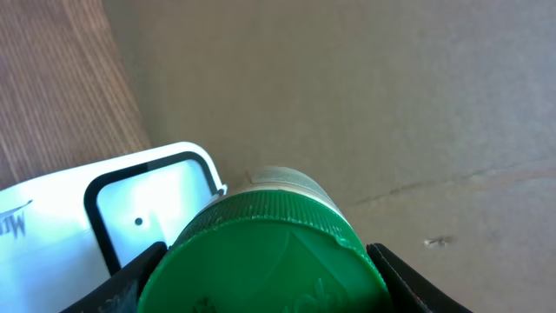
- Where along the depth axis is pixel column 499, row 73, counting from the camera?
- Around 186 mm.
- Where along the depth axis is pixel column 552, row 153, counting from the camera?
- Around 180 mm.
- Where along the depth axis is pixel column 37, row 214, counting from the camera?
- Around 138 mm.
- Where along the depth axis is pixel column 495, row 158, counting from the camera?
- Around 191 mm.
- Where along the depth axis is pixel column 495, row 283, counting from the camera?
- Around 198 mm.
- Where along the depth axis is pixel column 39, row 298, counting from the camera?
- Around 141 mm.
